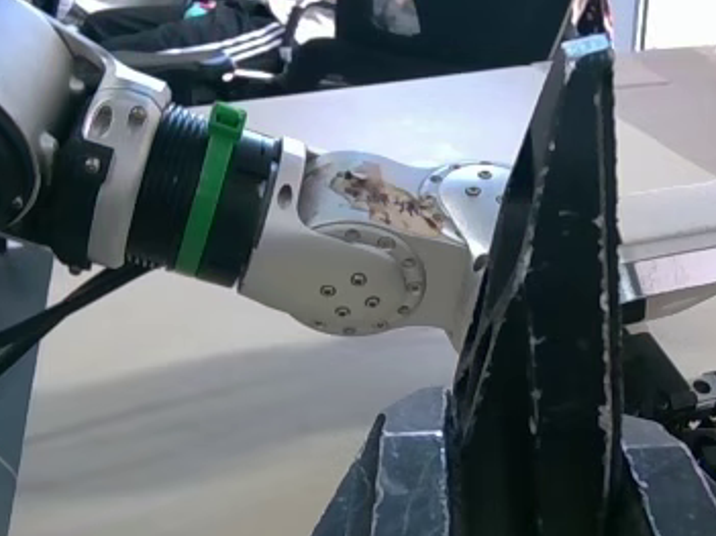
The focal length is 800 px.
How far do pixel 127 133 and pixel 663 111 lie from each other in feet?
1.533

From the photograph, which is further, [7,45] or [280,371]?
[280,371]

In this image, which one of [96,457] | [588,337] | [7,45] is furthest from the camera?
[96,457]

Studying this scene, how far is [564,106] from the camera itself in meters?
0.070

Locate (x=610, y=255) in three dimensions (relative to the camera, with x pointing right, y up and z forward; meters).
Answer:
(0.022, 0.001, 0.069)

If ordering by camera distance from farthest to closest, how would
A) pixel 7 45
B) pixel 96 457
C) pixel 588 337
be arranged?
1. pixel 96 457
2. pixel 7 45
3. pixel 588 337

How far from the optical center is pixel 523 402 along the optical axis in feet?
0.231

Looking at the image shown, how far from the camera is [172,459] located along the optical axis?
0.302 meters

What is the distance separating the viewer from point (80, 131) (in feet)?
0.846

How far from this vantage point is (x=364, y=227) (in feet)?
0.874

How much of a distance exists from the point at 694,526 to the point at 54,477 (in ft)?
0.911

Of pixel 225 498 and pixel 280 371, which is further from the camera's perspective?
pixel 280 371

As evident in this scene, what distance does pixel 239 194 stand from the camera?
0.869ft

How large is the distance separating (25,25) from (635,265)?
0.193 meters

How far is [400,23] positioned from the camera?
1.371m

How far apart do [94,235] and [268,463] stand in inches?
3.92

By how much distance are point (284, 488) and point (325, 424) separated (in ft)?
0.118

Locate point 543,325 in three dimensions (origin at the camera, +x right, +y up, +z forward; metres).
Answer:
(0.016, -0.005, 0.069)

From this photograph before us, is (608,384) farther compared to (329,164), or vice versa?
(329,164)

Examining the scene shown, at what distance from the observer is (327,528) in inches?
2.64

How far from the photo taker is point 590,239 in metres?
0.069

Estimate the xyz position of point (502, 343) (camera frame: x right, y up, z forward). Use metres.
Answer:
(0.013, -0.007, 0.071)

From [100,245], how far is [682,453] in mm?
227
